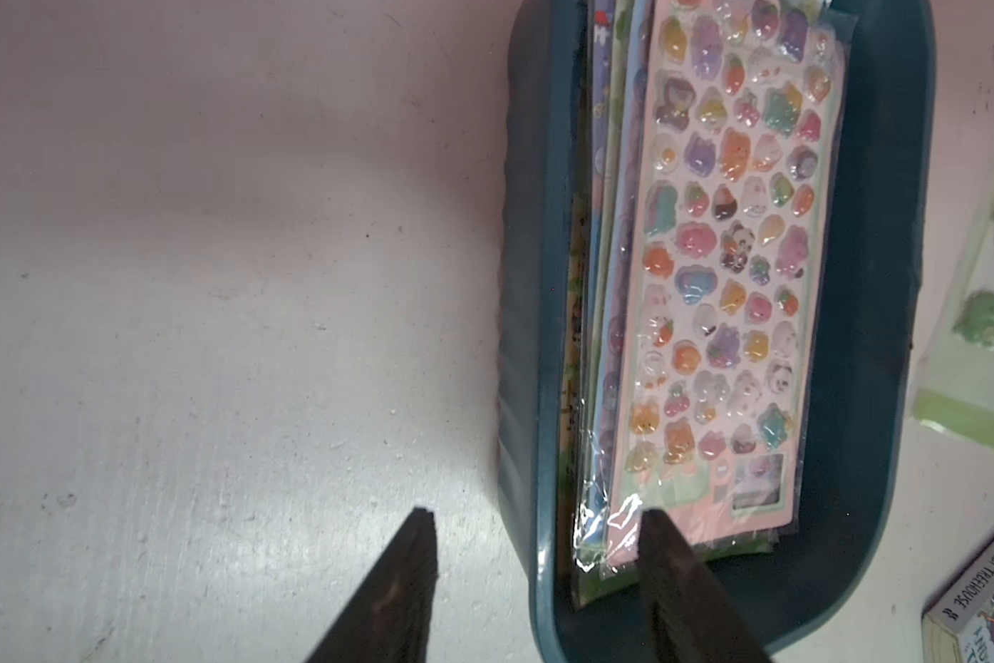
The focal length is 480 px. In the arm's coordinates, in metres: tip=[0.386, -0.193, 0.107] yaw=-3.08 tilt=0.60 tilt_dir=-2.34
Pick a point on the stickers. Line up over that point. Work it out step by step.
Stickers: pixel (721, 235)
Going straight down, the gripper lands at: (423, 399)
Offset right in the picture ≈ 0.106 m
Offset up in the picture ≈ 0.056 m
Picture right, in the arm's axes = (cos(yaw), sin(yaw)) = (cos(-3.08), sin(-3.08)) = (-0.998, -0.062)
Picture up, in the arm's axes = (-sin(yaw), cos(yaw)) = (0.062, -0.998)
Move = offset right · picture right + offset up · picture up = 0.106 · (-0.998, -0.062) + 0.056 · (0.062, -0.998) = (-0.102, -0.062) m
Goal = tip + move = (0.386, -0.193) + (-0.102, -0.062) = (0.284, -0.255) m
Length of the move = √((-0.102)² + (-0.062)²) = 0.119 m
Lined up before the move (within 0.02 m)? 0.119 ≥ 0.02, so no
